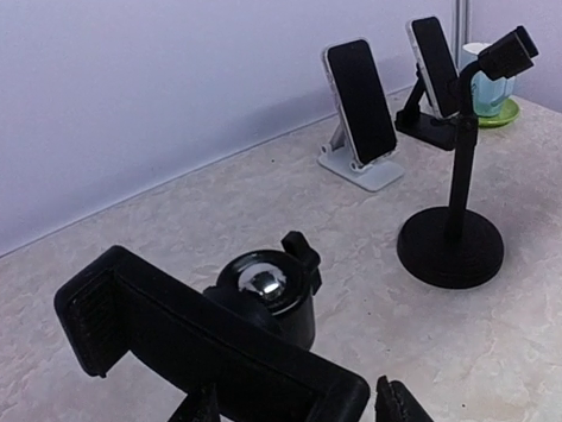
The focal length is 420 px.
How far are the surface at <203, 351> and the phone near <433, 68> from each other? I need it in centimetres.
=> 55.4
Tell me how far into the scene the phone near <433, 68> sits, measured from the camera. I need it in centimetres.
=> 53.8
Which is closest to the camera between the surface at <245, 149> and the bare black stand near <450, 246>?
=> bare black stand near <450, 246>
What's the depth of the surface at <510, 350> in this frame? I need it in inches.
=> 12.0
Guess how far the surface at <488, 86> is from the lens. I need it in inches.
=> 22.9
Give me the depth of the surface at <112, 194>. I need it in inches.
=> 23.1
